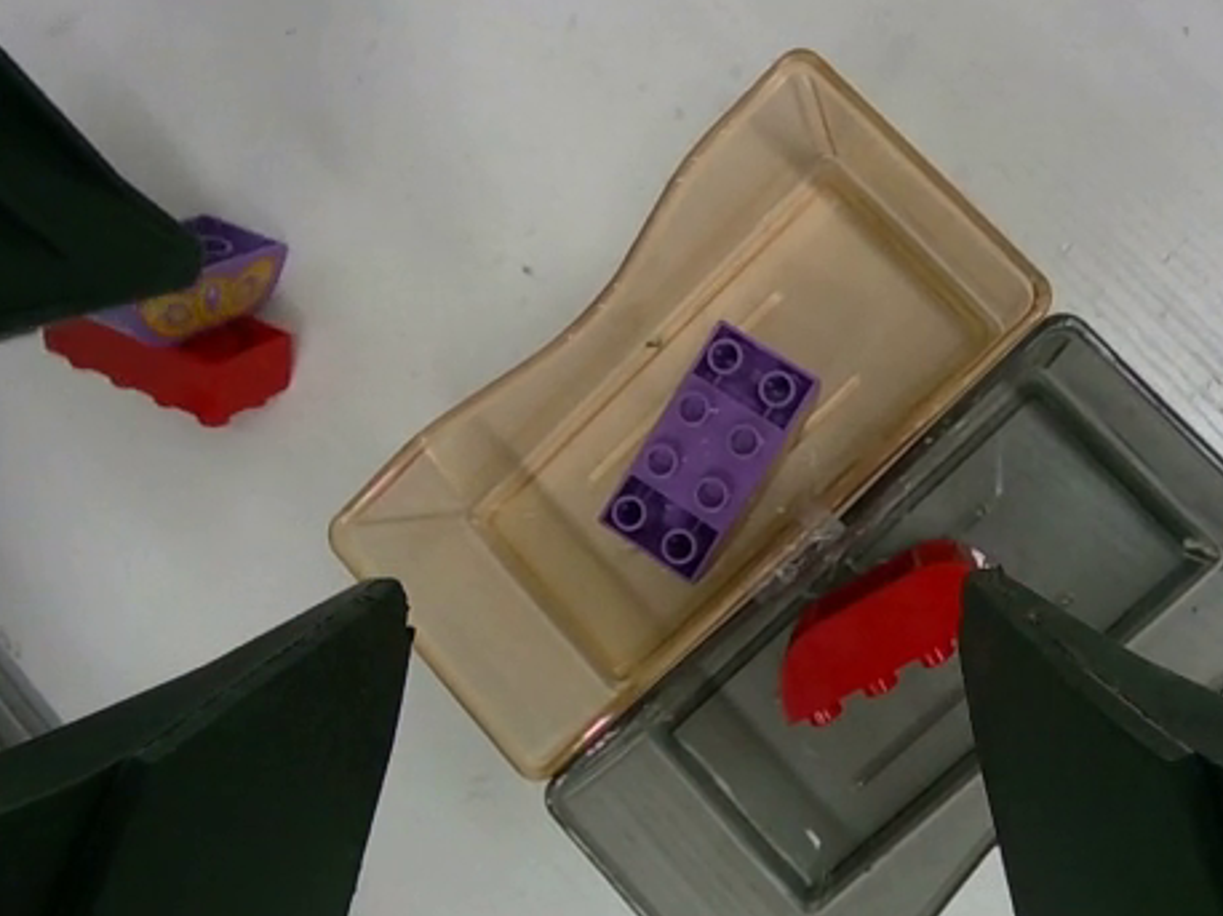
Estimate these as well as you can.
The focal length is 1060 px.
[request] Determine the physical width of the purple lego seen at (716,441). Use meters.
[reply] It measures about 0.032 meters.
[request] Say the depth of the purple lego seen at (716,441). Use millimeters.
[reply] About 273 millimeters from the camera.
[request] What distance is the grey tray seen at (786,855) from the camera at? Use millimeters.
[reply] Estimated at 292 millimeters.
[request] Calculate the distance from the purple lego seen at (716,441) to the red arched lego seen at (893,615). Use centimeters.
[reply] Just about 6.3 centimeters.
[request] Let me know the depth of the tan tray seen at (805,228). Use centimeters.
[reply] Maybe 29.0 centimeters.
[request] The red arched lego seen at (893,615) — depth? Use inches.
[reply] The camera is 9.9 inches from the red arched lego seen at (893,615).
